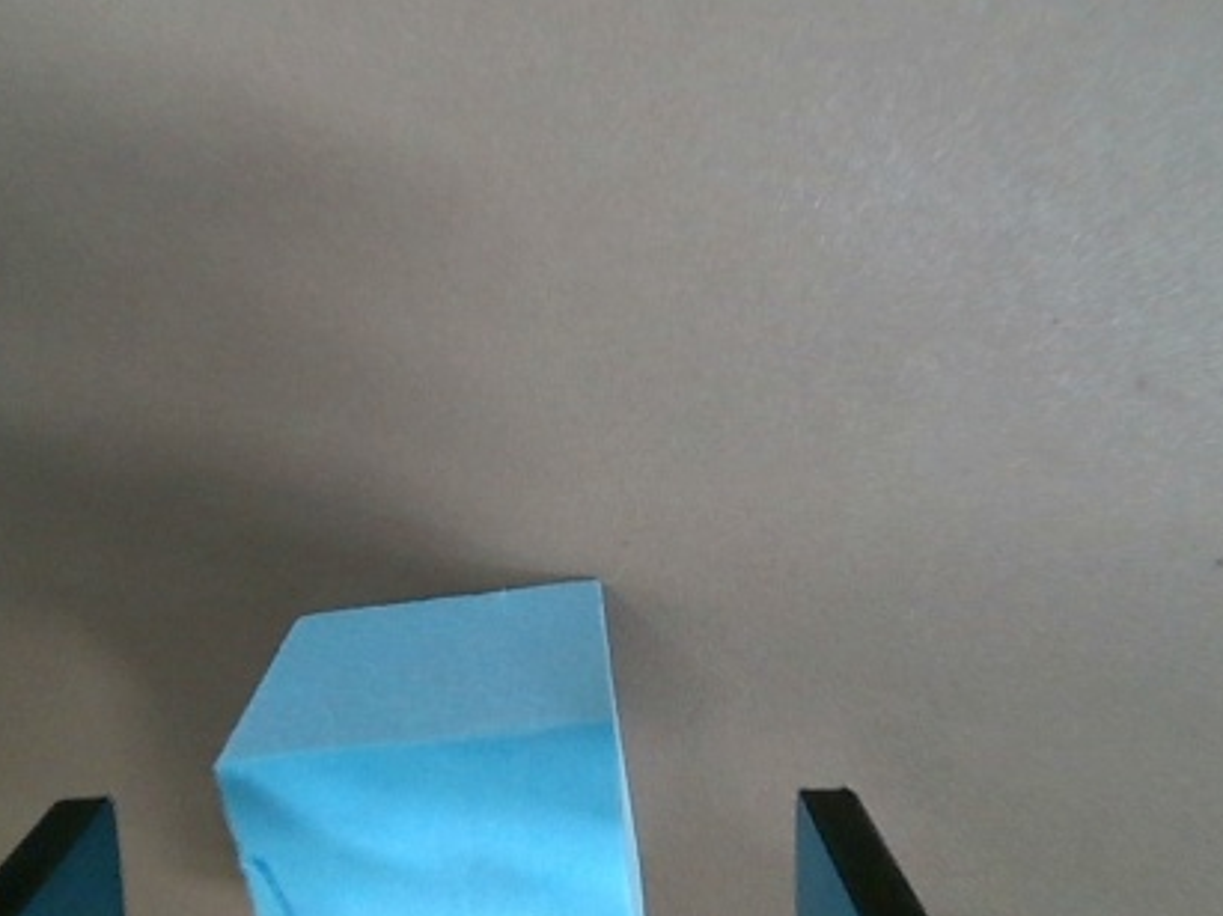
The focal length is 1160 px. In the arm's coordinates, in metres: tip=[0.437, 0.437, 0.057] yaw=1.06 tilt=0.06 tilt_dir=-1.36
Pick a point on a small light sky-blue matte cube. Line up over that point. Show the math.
Small light sky-blue matte cube: at (421, 765)
Spot straight below the gripper: (461, 825)
Offset right in the image: about -0.004 m
Offset up in the image: about 0.013 m
Image right, in the arm's axes = (cos(yaw), sin(yaw)) = (cos(1.06), sin(1.06)) = (0.489, 0.872)
Image up, in the arm's axes = (-sin(yaw), cos(yaw)) = (-0.872, 0.489)
Move = offset right * image right + offset up * image up = -0.004 * (0.489, 0.872) + 0.013 * (-0.872, 0.489) = (-0.013, 0.003) m
New position = tip + move = (0.437, 0.437) + (-0.013, 0.003) = (0.424, 0.440) m
Length of the move = sqrt((-0.013)^2 + 0.003^2) = 0.013 m
Already lined up (within 0.02 m)? 0.013 < 0.02, so yes
